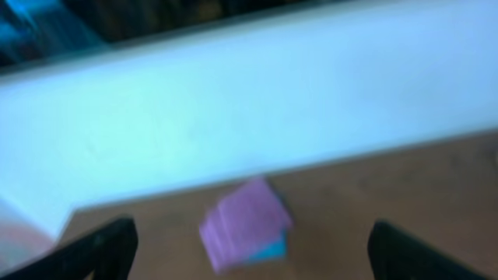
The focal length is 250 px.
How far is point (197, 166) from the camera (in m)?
0.720
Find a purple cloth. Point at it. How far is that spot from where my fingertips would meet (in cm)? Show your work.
Where the fingertips would meet: at (248, 230), depth ≈ 9.5 cm
Purple cloth: at (244, 225), depth ≈ 50.6 cm
Forward = object depth - fingertip depth = 50.6 - 9.5 = 41.1 cm
Right of the fingertips ≈ -1.2 cm
Down from the fingertips ≈ 13.5 cm
Straight-line distance = sqrt(forward^2 + right^2 + down^2) = sqrt(41.1^2 + (-1.2)^2 + 13.5^2) = 43.3 cm
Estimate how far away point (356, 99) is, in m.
0.631
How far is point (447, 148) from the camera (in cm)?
66.5
